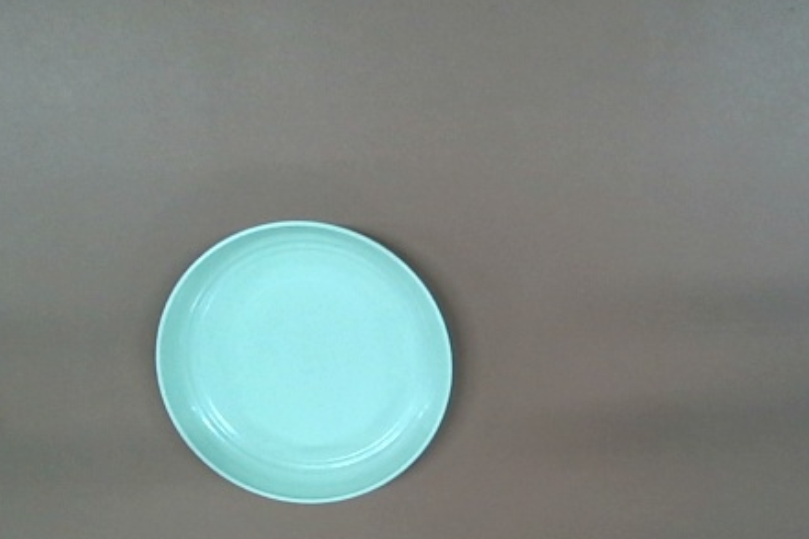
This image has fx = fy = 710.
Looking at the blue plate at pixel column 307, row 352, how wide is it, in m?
My estimate is 0.199 m.
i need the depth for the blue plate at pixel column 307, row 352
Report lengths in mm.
Roughly 500 mm from the viewpoint.
